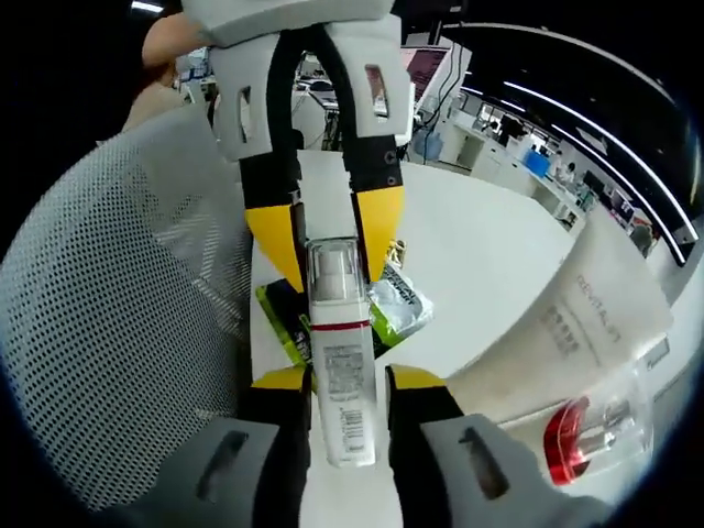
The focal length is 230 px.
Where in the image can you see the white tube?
[572,330]

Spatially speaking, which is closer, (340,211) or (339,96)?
(339,96)

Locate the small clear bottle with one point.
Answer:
(339,374)

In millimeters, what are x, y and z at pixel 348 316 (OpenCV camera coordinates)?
(-1, 23, 98)

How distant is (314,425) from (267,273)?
6.03 inches

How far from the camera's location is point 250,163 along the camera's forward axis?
83 millimetres

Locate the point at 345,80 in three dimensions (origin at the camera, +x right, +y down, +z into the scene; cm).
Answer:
(-0.2, -7.5, 7.3)

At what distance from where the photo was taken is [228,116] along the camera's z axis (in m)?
0.074

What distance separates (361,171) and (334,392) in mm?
92

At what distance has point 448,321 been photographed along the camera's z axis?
0.233 meters

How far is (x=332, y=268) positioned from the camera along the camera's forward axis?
0.104 metres

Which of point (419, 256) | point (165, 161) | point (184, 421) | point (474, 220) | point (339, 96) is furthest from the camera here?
point (474, 220)

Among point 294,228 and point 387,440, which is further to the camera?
point 387,440

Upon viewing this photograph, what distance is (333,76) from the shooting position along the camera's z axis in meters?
0.076

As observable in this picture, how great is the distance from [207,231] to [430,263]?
0.268 metres

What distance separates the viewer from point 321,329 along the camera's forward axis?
97 mm

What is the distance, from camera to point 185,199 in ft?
0.533

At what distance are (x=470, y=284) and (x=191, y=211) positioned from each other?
0.335 meters

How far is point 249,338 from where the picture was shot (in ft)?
0.610
